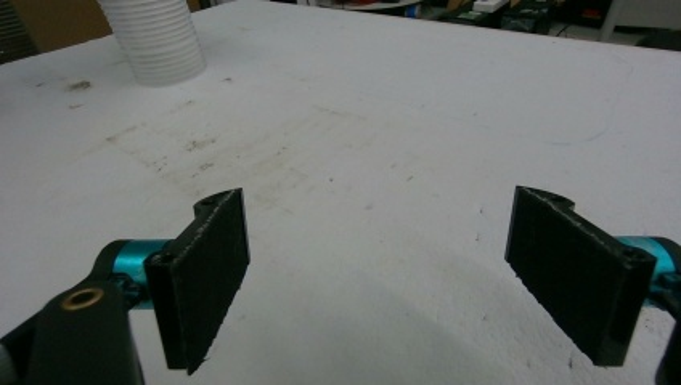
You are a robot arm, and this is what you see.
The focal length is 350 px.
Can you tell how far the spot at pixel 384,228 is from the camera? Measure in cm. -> Around 17.0 centimetres.
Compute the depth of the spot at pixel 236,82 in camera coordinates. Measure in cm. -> Around 32.2 centimetres.
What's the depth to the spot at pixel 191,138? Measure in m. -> Roughly 0.250 metres.
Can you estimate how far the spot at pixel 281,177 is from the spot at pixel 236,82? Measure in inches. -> That's roughly 6.3 inches.
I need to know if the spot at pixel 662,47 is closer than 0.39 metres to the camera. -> No.
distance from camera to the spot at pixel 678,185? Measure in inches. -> Looks like 6.9 inches.
